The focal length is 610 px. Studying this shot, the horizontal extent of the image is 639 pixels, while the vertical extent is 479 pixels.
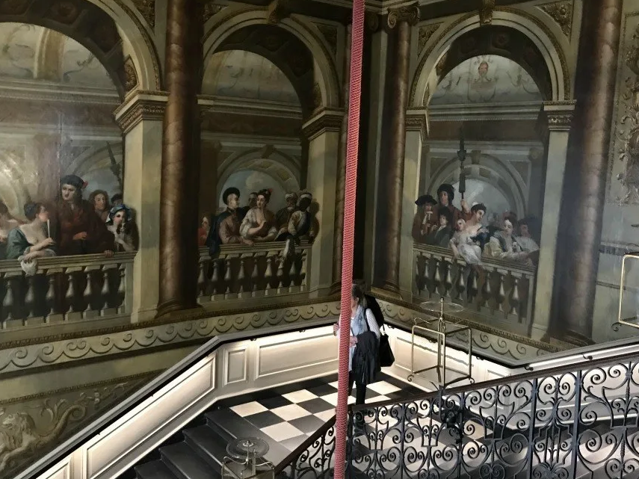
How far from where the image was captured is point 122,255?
760 cm

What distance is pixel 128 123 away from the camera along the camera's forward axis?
24.5ft

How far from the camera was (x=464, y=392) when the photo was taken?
5977mm

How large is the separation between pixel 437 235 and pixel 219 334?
11.2ft

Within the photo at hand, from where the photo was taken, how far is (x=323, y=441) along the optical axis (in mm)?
6309

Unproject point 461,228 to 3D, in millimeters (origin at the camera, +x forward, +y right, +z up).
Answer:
(8460, 1953, 156)

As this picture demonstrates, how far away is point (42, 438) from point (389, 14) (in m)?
7.63

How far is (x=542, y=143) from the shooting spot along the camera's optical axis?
293 inches

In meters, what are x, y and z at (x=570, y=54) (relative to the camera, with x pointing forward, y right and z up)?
(7.09, 2.90, 2.14)

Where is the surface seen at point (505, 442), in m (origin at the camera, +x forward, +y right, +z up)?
(5.78, 1.73, -1.88)

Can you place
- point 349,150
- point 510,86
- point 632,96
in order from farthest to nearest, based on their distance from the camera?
point 510,86
point 632,96
point 349,150

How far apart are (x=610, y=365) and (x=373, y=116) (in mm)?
5653

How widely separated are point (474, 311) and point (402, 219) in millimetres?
1831

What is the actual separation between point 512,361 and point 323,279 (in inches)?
121

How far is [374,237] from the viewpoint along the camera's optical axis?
989 centimetres

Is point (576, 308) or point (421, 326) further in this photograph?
point (421, 326)

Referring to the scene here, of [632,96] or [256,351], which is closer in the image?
[632,96]

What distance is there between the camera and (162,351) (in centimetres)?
807

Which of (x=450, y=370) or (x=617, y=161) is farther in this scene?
(x=450, y=370)

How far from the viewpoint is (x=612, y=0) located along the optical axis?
6650mm

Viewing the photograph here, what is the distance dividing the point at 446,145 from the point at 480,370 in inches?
123

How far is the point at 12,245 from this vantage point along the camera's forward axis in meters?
6.77

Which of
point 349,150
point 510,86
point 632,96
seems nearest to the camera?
point 349,150
